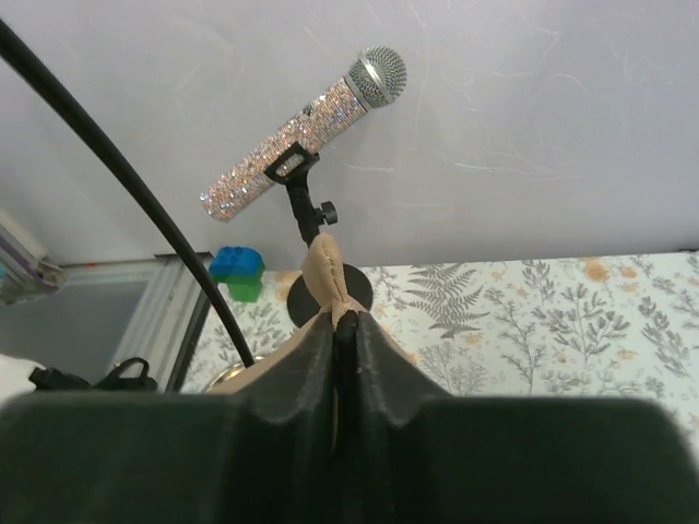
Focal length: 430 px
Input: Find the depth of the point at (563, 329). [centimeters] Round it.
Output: 50 cm.
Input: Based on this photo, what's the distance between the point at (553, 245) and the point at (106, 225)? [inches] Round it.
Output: 25 in.
